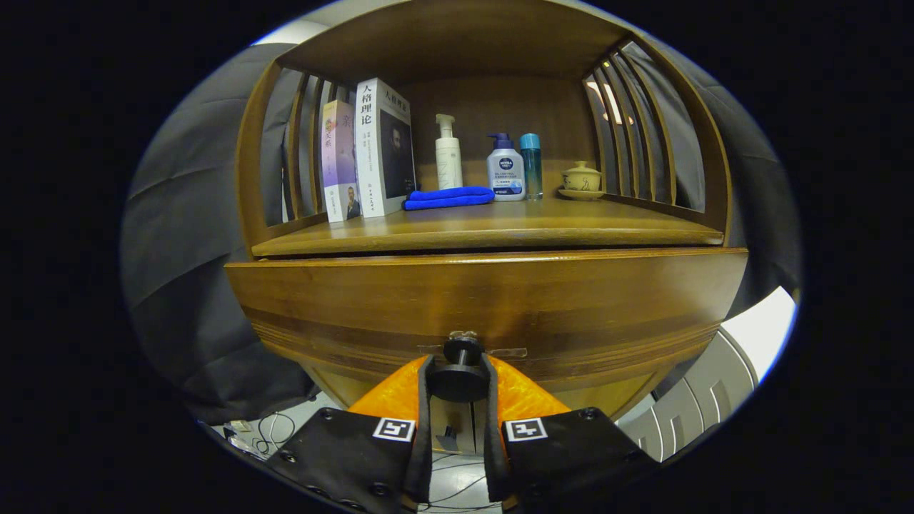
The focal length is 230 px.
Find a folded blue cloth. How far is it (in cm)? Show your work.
Pixel: (448, 198)
Opposite edges: (404, 201), (494, 193)
Apparent span = sqrt((494 - 404)^2 + (201 - 193)^2) = 90 px
Actual span: about 13.5 cm
Depth = focal length * actual span / apparent span = 230 * 13.5 / 90 = 34.5 cm
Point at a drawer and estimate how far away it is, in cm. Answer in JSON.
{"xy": [485, 308], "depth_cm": 13.4}
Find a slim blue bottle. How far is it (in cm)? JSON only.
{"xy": [530, 166], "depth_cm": 35.9}
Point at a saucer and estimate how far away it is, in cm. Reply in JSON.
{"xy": [581, 194], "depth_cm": 34.7}
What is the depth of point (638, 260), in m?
0.110
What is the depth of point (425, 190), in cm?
48.3
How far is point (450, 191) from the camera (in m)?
0.333
